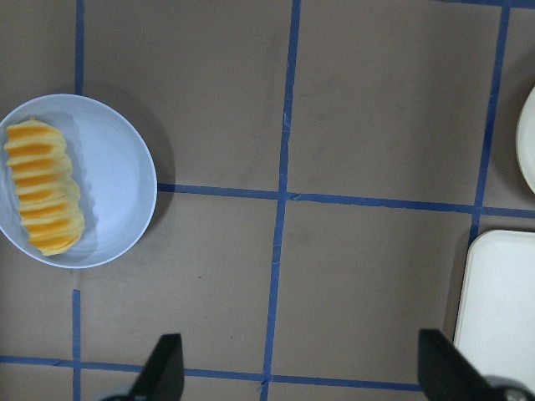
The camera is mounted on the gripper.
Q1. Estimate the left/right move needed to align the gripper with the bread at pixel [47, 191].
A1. left 0.257 m

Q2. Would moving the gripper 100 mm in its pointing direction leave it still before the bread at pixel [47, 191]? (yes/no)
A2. yes

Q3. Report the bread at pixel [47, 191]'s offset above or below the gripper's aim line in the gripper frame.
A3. up 0.037 m

